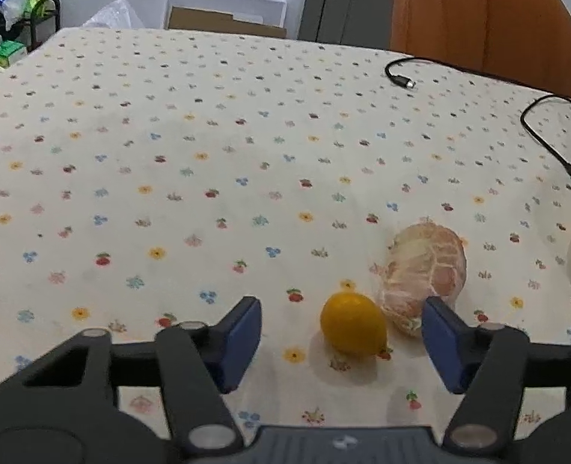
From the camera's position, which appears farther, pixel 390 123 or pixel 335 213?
pixel 390 123

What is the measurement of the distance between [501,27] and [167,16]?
1290 millimetres

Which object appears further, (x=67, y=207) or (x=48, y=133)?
(x=48, y=133)

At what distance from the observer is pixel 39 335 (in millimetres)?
159

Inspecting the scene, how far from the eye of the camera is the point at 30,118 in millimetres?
280

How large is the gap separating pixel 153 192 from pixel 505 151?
11.11 inches

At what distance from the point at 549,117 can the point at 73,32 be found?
0.548 m

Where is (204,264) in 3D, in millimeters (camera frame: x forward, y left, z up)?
(203, 37, -15)

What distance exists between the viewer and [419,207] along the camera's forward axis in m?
0.262

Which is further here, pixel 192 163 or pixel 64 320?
pixel 192 163

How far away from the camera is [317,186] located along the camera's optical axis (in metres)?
0.264

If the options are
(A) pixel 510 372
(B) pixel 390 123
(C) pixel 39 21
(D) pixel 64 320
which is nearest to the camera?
(A) pixel 510 372

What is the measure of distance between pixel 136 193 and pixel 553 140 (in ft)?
1.247

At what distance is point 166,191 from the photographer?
241 millimetres

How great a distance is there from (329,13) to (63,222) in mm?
1584

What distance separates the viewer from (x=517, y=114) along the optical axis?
0.426 meters

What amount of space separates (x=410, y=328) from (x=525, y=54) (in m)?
0.691

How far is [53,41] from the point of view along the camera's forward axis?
40.5 cm

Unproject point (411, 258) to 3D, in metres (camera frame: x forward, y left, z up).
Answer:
(0.208, -0.060, -0.013)

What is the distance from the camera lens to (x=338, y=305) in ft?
0.560

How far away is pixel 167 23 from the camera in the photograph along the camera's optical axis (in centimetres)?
152.8

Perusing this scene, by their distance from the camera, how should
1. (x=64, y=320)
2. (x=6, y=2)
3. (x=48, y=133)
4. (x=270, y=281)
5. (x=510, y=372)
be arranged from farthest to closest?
(x=6, y=2), (x=48, y=133), (x=270, y=281), (x=64, y=320), (x=510, y=372)

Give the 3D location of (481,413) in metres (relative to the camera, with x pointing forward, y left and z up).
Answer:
(0.064, -0.031, -0.031)
